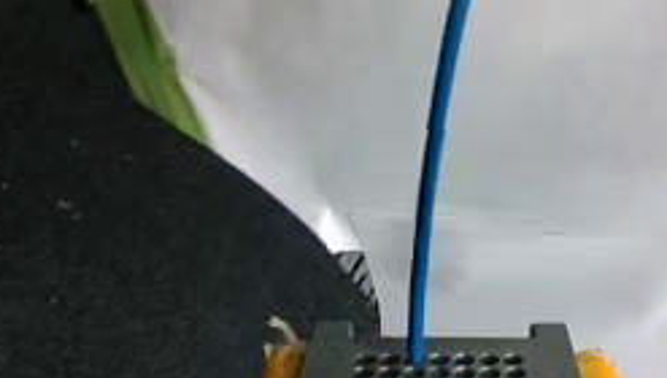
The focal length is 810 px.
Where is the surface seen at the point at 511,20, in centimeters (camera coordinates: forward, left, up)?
(50.8, -11.1, 10.5)

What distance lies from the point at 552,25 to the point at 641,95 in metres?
0.07

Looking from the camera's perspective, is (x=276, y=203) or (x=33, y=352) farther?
(x=276, y=203)

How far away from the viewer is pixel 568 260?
23.30 inches

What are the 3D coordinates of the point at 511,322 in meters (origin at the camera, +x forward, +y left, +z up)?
(0.652, -0.146, -0.110)

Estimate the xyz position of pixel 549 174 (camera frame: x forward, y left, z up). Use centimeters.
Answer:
(56.0, -15.1, 1.1)

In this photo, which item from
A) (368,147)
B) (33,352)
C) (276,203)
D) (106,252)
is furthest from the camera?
(276,203)

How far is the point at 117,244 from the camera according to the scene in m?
0.58

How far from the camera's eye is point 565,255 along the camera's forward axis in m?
0.59

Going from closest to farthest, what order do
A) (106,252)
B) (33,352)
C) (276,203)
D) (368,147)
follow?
(33,352), (106,252), (368,147), (276,203)

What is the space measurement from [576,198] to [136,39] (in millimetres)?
343

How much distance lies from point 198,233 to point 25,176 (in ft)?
0.40

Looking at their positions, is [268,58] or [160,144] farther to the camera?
[160,144]

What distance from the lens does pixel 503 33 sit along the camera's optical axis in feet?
1.70

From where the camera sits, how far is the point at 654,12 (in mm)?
465

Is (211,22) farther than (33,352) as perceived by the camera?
Yes

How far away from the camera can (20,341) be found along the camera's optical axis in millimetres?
512

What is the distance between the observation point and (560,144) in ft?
1.78

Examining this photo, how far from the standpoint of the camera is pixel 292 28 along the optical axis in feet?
1.90

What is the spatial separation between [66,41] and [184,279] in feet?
0.64

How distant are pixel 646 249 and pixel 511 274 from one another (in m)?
0.11

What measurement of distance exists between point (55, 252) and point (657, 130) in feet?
1.30

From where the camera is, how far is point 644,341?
599mm
